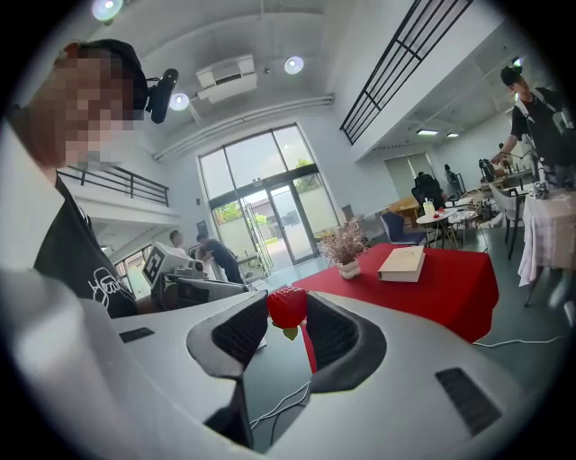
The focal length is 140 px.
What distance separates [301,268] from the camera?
11.417 ft

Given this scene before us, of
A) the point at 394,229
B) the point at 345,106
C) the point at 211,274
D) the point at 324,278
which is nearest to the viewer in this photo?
the point at 324,278

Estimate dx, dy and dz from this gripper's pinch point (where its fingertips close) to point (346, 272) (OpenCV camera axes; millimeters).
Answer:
(289, 167, 494)

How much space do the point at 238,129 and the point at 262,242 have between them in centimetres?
363.0

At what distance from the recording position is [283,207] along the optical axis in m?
3.98

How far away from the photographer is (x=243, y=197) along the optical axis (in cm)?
388.3

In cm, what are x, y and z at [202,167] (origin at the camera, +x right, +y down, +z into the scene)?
(-274.7, -194.1, 385.0)

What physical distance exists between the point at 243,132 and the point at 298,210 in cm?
306.2

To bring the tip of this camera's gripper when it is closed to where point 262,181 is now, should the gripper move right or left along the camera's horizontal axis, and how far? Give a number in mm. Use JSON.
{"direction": "left", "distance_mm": 721}

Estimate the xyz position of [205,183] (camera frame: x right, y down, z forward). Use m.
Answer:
(-2.561, -1.358, 3.829)

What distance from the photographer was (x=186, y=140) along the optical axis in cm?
316.9

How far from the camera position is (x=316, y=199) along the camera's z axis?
402.2cm

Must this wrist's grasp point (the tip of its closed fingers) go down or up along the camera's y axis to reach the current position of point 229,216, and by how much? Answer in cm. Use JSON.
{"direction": "up", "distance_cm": 33.9}

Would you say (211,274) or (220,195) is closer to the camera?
(211,274)

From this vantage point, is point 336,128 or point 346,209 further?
point 336,128

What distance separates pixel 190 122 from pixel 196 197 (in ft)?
8.90

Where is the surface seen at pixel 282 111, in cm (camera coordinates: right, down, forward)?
(-14.7, -367.3, 358.5)

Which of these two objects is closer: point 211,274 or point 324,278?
point 324,278

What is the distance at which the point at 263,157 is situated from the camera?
3971mm

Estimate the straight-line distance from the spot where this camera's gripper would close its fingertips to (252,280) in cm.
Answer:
390.8

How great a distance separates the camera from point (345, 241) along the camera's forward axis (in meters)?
0.58

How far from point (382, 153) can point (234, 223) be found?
212.26 inches

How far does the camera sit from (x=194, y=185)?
3.57 m

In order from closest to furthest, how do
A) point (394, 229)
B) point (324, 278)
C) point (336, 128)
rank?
point (324, 278) → point (394, 229) → point (336, 128)

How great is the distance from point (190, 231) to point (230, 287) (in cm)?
429.1

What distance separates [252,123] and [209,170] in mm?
2045

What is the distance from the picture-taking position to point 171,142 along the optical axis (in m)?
3.29
